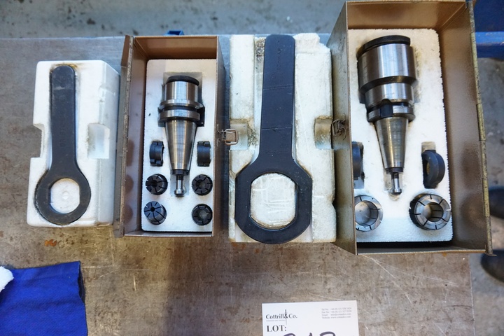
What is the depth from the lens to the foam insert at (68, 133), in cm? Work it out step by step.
Edges: (77, 61), (70, 226)
Actual size across the line of sight ≈ 25.9 cm
Size in pixels = √((77 − 70)² + (226 − 61)²) = 165 px
Focal length ≈ 340 px
Depth = focal length × actual size / size in pixels = 340 × 25.9 / 165 = 53.4 cm
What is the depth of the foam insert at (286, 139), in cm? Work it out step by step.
Edges: (278, 34), (283, 243)
Actual size across the line of sight ≈ 32.2 cm
Size in pixels = √((283 − 278)² + (243 − 34)²) = 209 px
Depth = focal length × actual size / size in pixels = 340 × 32.2 / 209 = 52.4 cm
